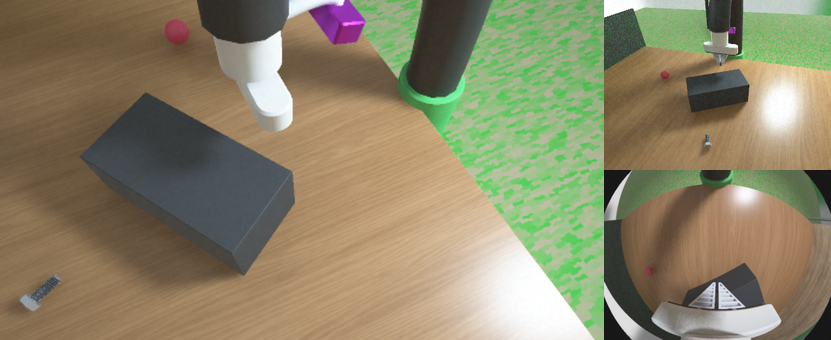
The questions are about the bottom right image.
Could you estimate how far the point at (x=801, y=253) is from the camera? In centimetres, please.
about 18.7 cm
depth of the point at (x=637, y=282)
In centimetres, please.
about 25.1 cm
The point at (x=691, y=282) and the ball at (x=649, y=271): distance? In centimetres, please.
about 16.7 cm
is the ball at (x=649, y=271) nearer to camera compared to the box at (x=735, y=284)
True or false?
false
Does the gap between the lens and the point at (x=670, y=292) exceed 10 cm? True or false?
true
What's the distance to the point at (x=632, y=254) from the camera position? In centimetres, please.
about 19.6 cm
